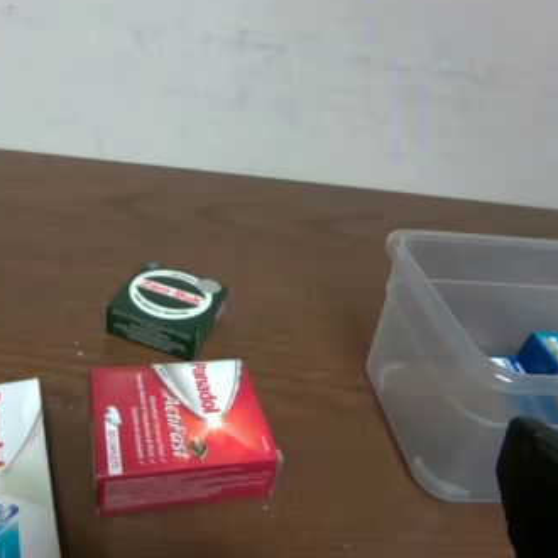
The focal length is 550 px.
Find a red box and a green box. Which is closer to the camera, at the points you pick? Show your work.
Red box: pixel (185, 450), depth ≈ 26.1 cm
Green box: pixel (166, 306), depth ≈ 36.0 cm
Comparison: 26.1 < 36.0
Closer to the camera: red box
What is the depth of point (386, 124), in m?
0.602
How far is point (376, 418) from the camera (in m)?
0.337
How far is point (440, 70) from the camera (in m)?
0.573
